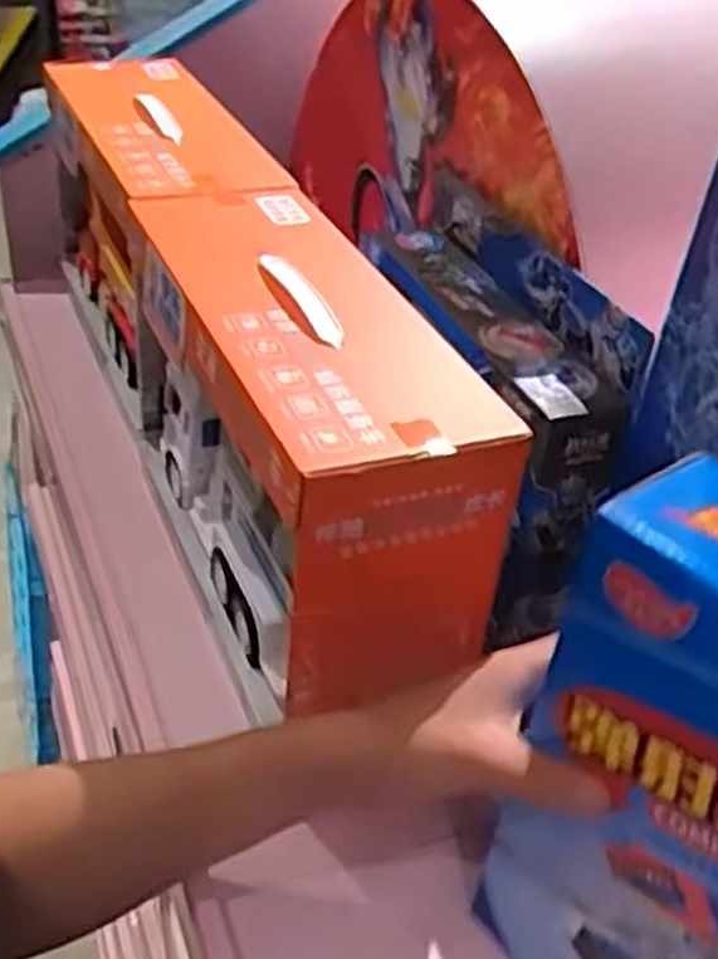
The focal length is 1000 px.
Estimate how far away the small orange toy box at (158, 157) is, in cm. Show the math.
Edges: (45, 65), (296, 187)
Actual span ≈ 24.2 cm
Span in the image = sqrt((296 - 45)^2 + (187 - 65)^2) = 279 px
Depth = focal length * actual span / span in the image = 1000 * 24.2 / 279 = 86.7 cm
